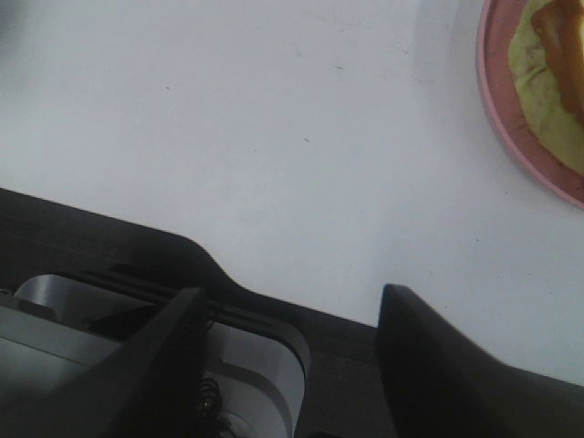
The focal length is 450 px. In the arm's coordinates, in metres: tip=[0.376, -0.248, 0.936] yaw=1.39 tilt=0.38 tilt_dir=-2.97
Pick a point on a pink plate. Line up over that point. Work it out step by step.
Pink plate: at (511, 138)
Where the gripper would land: (323, 246)
Offset right in the picture ≈ 0.114 m
Offset up in the picture ≈ 0.070 m
Picture right, in the arm's axes = (cos(yaw), sin(yaw)) = (cos(1.39), sin(1.39)) = (0.180, 0.984)
Picture up, in the arm's axes = (-sin(yaw), cos(yaw)) = (-0.984, 0.180)
Move = offset right × picture right + offset up × picture up = 0.114 × (0.180, 0.984) + 0.070 × (-0.984, 0.180) = (-0.048, 0.125) m
Goal = tip + move = (0.376, -0.248) + (-0.048, 0.125) = (0.328, -0.123) m
Length of the move = √((-0.048)² + 0.125²) = 0.134 m
Lined up to begin with (within 0.02 m)? 0.134 ≥ 0.02, so no
